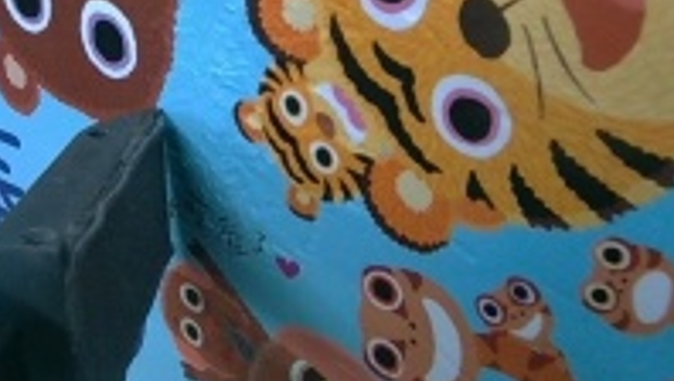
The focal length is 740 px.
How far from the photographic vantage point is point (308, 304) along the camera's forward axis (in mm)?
93

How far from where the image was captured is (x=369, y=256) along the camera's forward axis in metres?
0.09

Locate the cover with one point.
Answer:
(624,49)

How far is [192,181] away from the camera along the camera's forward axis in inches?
3.75

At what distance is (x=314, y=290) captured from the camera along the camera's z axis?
9.1 centimetres

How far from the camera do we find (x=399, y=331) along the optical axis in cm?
8.7
